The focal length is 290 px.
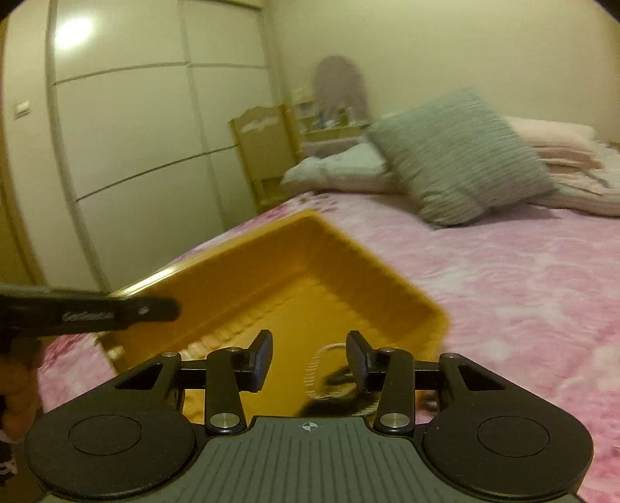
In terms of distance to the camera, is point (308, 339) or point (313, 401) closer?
point (313, 401)

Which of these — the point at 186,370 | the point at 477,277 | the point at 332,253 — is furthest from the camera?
the point at 477,277

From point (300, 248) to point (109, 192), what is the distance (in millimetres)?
1349

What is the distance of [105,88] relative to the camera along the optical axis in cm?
101.6

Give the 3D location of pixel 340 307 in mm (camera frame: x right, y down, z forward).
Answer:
(37, 46, 333)

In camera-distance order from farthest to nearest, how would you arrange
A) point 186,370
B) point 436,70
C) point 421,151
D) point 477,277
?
point 436,70 → point 421,151 → point 477,277 → point 186,370

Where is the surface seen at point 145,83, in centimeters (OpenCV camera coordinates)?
(-93.2, -104.8, 120.3)

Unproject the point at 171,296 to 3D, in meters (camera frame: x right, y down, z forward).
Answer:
(-0.114, 0.024, 0.221)

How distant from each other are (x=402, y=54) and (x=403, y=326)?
2.045 m

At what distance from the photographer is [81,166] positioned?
1019mm

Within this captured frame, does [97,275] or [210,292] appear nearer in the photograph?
[210,292]

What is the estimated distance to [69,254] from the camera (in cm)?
102.8

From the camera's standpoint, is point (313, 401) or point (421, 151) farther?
point (421, 151)

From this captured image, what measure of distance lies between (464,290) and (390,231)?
0.885 ft

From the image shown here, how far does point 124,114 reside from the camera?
114.9 centimetres

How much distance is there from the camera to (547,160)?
0.579 metres

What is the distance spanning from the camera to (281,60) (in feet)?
6.543

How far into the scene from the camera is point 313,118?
2091 mm

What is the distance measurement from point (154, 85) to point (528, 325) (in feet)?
6.224

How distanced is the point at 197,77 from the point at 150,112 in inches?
17.69

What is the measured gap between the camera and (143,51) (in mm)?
1121

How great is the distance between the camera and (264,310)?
0.298 metres

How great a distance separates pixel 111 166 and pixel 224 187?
0.798 meters
